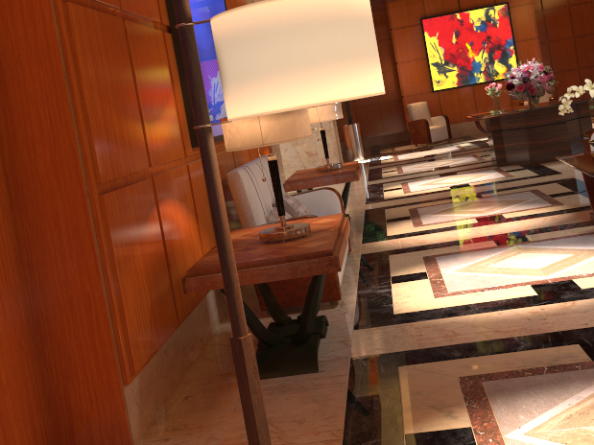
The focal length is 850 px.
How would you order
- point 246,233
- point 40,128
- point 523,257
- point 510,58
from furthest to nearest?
1. point 510,58
2. point 523,257
3. point 246,233
4. point 40,128

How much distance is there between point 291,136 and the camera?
4.14 metres

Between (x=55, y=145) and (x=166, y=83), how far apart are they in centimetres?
152

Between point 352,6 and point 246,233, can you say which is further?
point 246,233

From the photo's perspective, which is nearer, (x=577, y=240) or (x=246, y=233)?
(x=246, y=233)

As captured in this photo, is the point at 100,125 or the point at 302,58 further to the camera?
the point at 100,125

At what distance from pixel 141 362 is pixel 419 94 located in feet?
55.9

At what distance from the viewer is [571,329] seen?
4.16 m

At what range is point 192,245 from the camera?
482 centimetres

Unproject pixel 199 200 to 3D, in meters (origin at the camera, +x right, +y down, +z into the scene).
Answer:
(-0.60, -0.13, 5.16)

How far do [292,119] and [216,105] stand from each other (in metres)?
1.88

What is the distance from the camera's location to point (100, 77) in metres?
3.61

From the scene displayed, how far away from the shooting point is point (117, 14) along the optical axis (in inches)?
161

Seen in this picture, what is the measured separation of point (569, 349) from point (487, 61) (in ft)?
54.4

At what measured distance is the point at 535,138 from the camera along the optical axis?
1140 centimetres

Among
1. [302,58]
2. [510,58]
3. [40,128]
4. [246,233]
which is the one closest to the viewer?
[302,58]

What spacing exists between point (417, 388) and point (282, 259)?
0.80 m

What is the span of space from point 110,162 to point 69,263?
1.55ft

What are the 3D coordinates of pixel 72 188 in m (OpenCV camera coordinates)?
(-0.90, -0.14, 3.37)

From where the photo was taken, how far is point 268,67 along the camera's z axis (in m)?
1.45

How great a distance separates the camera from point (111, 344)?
3.45 meters

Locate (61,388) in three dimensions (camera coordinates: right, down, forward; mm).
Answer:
(-965, 681, 3497)

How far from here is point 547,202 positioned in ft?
26.5
